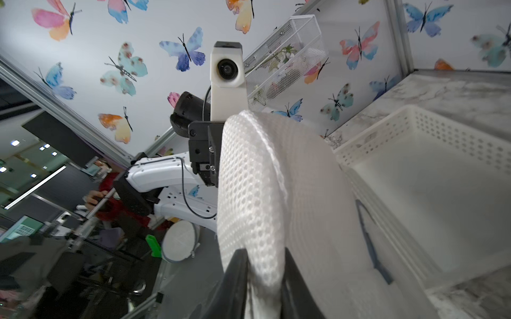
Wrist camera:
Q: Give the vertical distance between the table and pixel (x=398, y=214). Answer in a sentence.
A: Its height is 0.0 cm.
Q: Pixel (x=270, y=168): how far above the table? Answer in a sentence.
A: Its height is 39.9 cm.
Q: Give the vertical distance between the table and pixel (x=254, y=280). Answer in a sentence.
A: It's 38.2 cm up.
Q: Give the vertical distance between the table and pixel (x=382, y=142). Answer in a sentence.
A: It's 2.6 cm up.
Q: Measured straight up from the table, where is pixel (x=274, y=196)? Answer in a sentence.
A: It's 39.4 cm up.
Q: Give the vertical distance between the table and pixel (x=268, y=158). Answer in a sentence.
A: It's 40.2 cm up.
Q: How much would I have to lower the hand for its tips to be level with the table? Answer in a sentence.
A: The tips are 36.8 cm up.
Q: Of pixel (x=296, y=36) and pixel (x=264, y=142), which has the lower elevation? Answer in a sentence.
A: Pixel (x=296, y=36) is lower.
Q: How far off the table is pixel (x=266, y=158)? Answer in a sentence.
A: It's 40.2 cm up.
